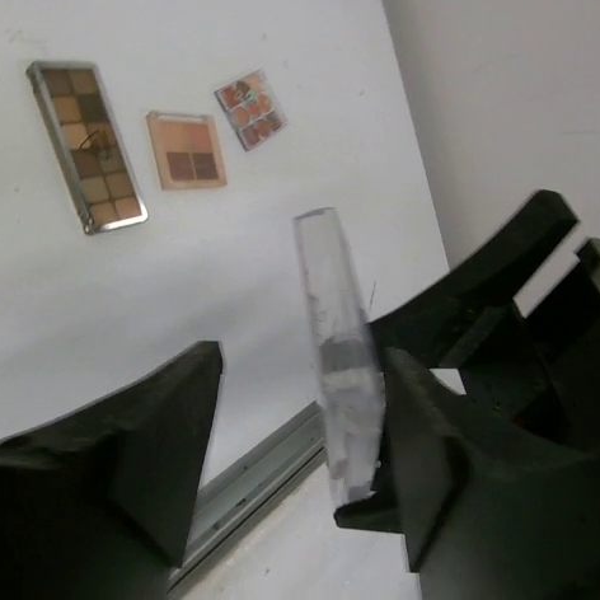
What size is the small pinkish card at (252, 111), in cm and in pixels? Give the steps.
Physical size ≈ 6.4 cm
Edges: (237, 80), (266, 138)
Size in the image = √((266 − 237)² + (138 − 80)²) = 65 px
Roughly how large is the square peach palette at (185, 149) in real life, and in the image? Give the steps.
Physical size ≈ 6.8 cm
Edges: (178, 114), (194, 187)
Size in the image = √((194 − 178)² + (187 − 114)²) = 75 px
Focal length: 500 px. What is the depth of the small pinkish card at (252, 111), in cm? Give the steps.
Distance = focal length × physical size / size in the image = 500 × 6.4 / 65 = 49.2 cm
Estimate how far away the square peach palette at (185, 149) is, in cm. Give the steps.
Distance = focal length × physical size / size in the image = 500 × 6.8 / 75 = 45.3 cm
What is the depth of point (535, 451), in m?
0.071
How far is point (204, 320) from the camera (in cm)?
46.0
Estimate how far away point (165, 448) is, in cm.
9.9
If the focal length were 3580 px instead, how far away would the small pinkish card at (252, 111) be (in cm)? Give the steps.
Distance = focal length × physical size / size in the image = 3580 × 6.4 / 65 = 352.5 cm
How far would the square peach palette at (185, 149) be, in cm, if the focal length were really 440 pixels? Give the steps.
Distance = focal length × physical size / size in the image = 440 × 6.8 / 75 = 39.9 cm
